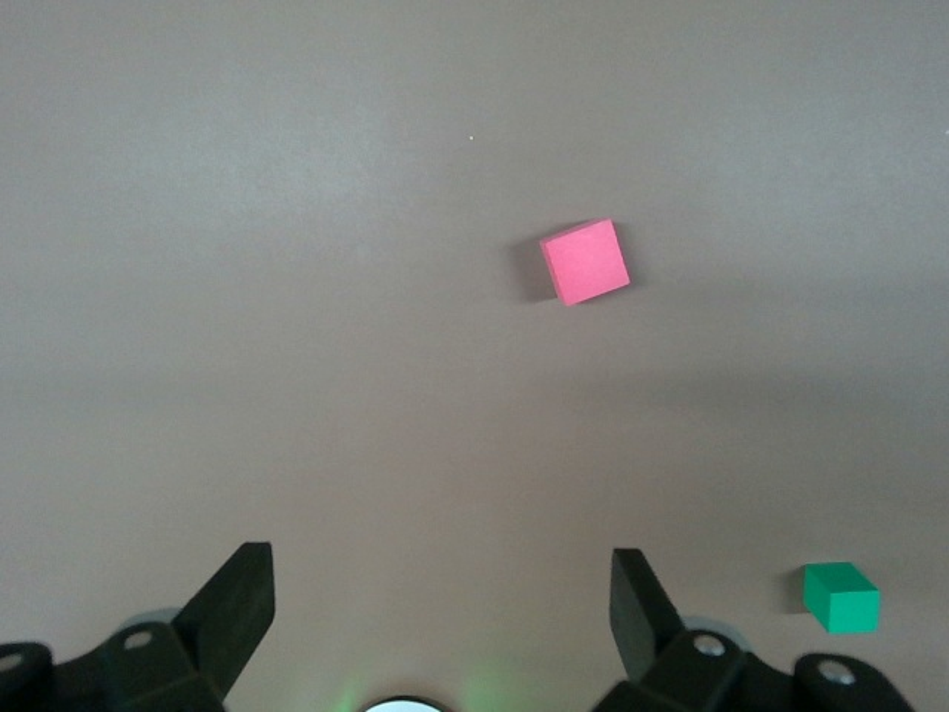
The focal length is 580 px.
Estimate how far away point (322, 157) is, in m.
0.54
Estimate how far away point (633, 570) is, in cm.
13.4
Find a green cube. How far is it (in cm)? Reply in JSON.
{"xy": [841, 595], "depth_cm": 58.3}
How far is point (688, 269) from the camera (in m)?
0.56
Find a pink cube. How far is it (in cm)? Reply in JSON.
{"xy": [584, 261], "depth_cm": 49.9}
